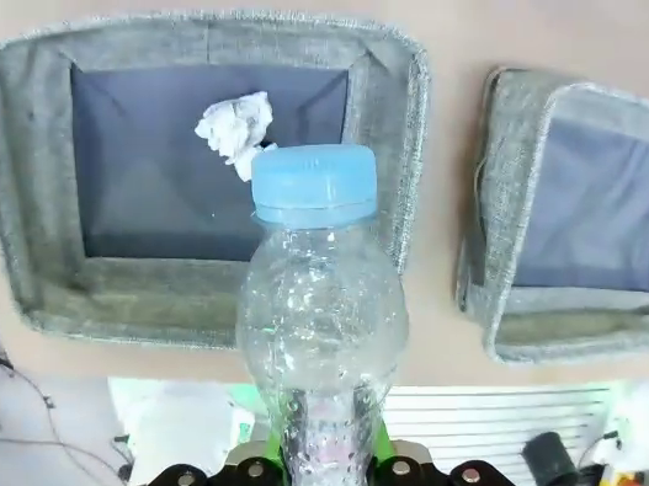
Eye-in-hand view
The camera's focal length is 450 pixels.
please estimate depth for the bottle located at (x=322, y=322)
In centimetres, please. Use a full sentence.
From where the picture was taken, the bottle located at (x=322, y=322) is about 9.5 centimetres away.

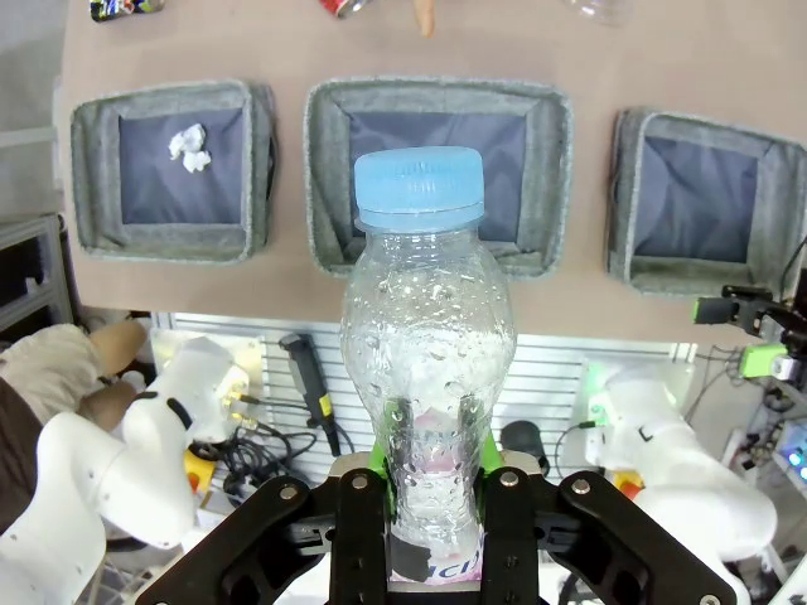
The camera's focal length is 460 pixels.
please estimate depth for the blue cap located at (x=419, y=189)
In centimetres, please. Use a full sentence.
From where the picture was taken, the blue cap located at (x=419, y=189) is about 9.4 centimetres away.

